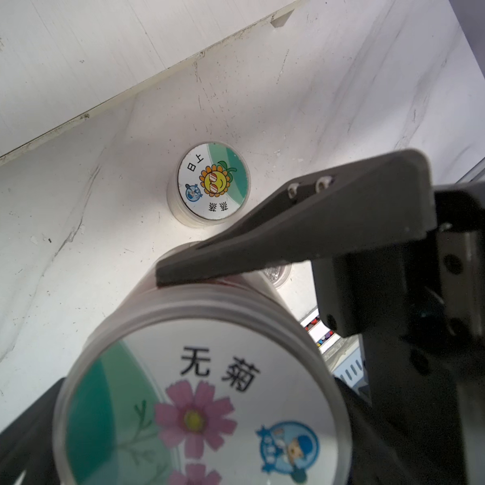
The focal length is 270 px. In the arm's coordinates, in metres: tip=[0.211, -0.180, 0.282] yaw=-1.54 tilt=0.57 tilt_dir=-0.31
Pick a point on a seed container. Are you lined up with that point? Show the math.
Seed container: pixel (198, 399)
Where the gripper would land: (202, 393)
Gap right in the picture ≈ -0.007 m
Gap up in the picture ≈ 0.011 m (measured in the arm's xy plane; from this camera angle, the point appears below the landing spot)
Picture right, in the arm's axes = (cos(yaw), sin(yaw)) = (cos(-1.54), sin(-1.54)) = (0.031, -1.000)
Picture up, in the arm's axes = (-sin(yaw), cos(yaw)) = (1.000, 0.031)
Move = gap right × picture right + gap up × picture up = -0.007 × (0.031, -1.000) + 0.011 × (1.000, 0.031) = (0.011, 0.007) m
New position = tip + move = (0.211, -0.180) + (0.011, 0.007) = (0.222, -0.173) m
Length of the move = √(0.011² + 0.007²) = 0.013 m
Lined up (within 0.02 m)? 0.013 < 0.02, so yes
